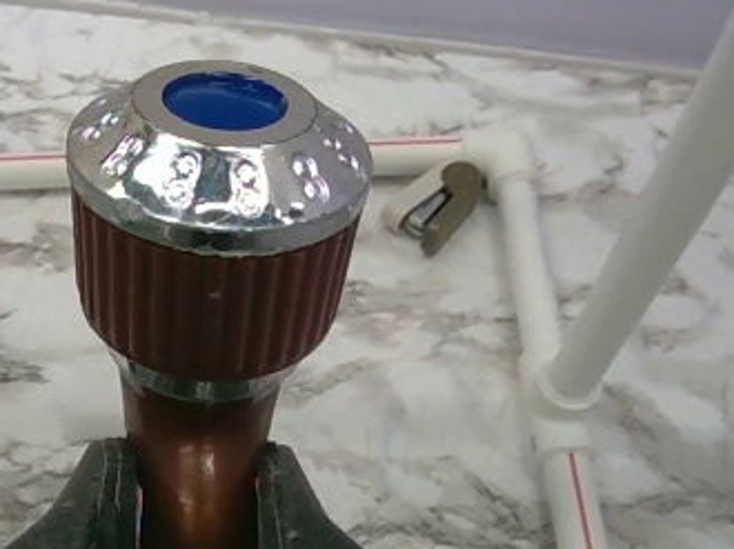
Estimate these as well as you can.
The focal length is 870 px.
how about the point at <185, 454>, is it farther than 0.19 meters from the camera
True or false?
false

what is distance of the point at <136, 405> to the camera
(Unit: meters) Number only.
0.119

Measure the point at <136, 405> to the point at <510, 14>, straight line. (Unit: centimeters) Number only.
62.0

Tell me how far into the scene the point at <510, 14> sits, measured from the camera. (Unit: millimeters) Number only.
687

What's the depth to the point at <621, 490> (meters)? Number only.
0.502

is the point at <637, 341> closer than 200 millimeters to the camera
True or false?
false

